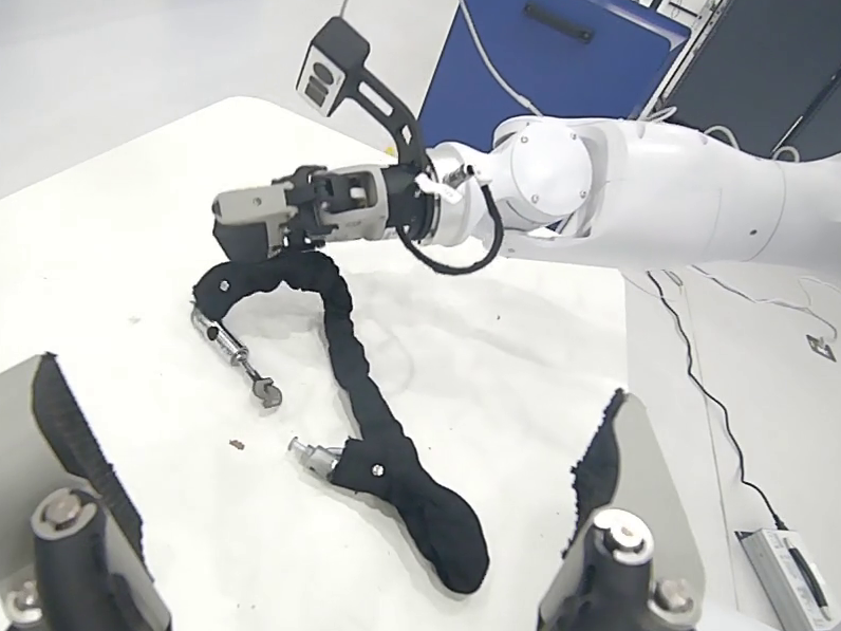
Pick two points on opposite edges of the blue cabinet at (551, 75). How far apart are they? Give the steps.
Physical size ≈ 41.2 cm
Edges: (447, 38), (641, 108)
Apparent size = √((641 - 447)² + (108 - 38)²) = 206 px
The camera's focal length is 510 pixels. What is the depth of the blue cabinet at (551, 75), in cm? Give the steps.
Depth = focal length × physical size / apparent size = 510 × 41.2 / 206 = 102.0 cm
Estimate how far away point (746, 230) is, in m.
0.36
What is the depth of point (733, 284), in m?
2.29
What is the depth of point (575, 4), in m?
0.91
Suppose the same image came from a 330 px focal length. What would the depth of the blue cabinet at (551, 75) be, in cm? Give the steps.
Depth = focal length × physical size / apparent size = 330 × 41.2 / 206 = 66.0 cm
